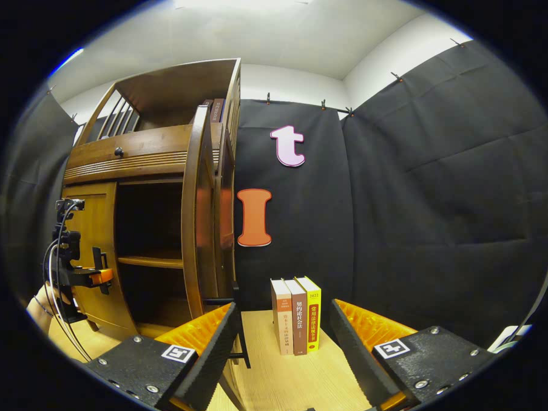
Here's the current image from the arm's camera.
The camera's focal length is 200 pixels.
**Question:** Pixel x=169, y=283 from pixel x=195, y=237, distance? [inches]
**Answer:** Straight line: 34.6 inches.

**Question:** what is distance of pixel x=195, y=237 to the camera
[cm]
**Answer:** Maybe 14.5 centimetres.

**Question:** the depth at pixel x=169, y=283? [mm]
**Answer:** 784 millimetres.

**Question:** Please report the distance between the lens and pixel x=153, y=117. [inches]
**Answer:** 34.0 inches, roughly.

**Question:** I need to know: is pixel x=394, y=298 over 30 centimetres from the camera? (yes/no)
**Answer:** Yes

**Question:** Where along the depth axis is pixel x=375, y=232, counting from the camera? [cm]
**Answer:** The depth is 94.4 centimetres.

